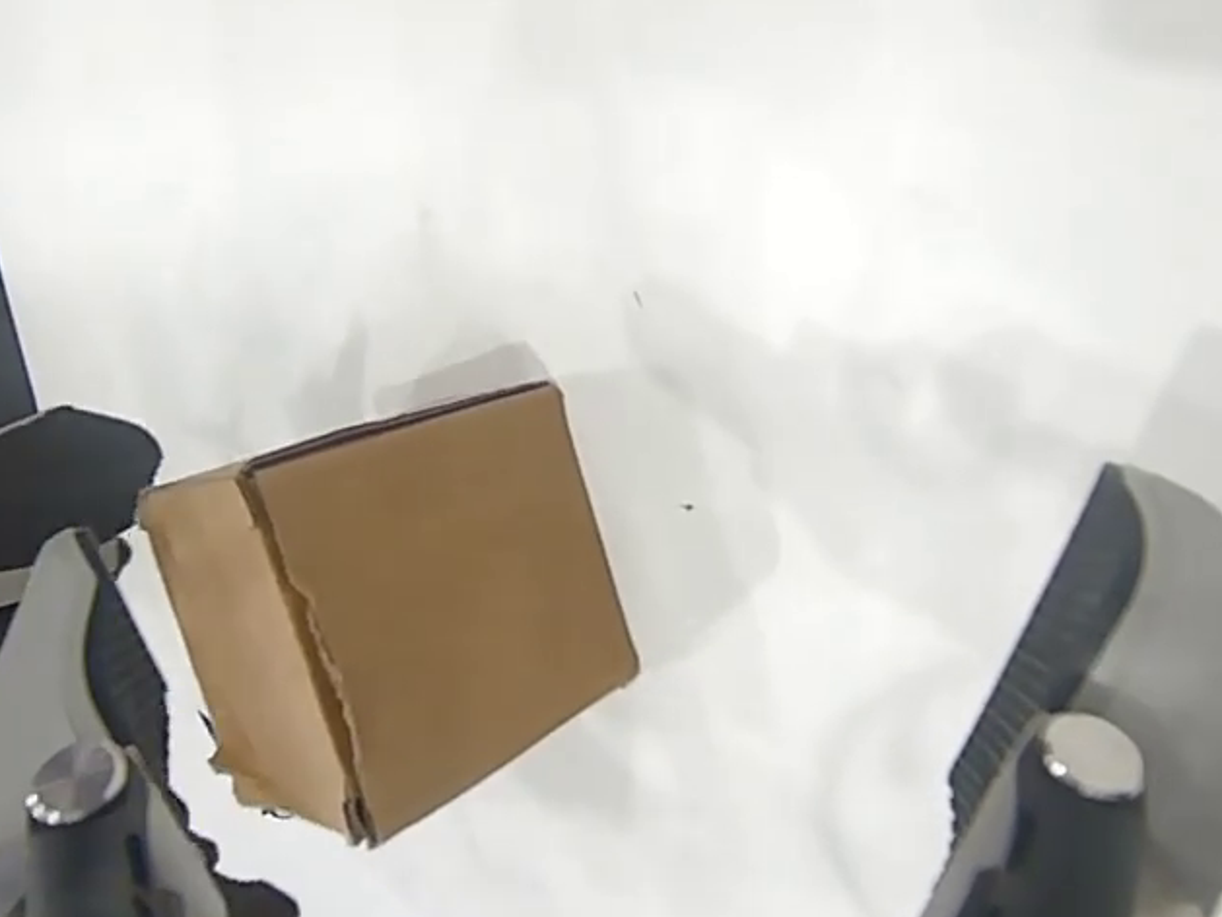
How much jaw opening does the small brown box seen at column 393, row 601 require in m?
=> 0.104 metres or so.
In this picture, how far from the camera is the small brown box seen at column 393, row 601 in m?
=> The camera is 0.193 metres from the small brown box seen at column 393, row 601.
